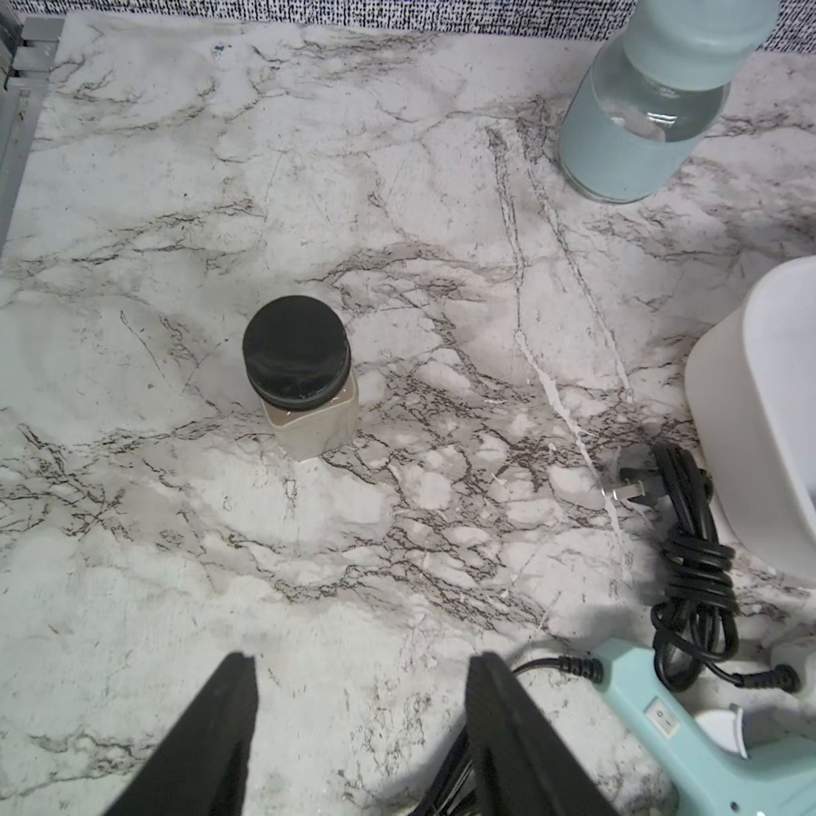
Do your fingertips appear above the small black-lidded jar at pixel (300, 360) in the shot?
no
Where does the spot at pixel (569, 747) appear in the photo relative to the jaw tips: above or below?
below
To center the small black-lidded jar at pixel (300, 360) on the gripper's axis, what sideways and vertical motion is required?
left by 0.8 inches, up by 1.0 inches
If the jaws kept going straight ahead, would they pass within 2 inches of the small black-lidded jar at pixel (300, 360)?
yes
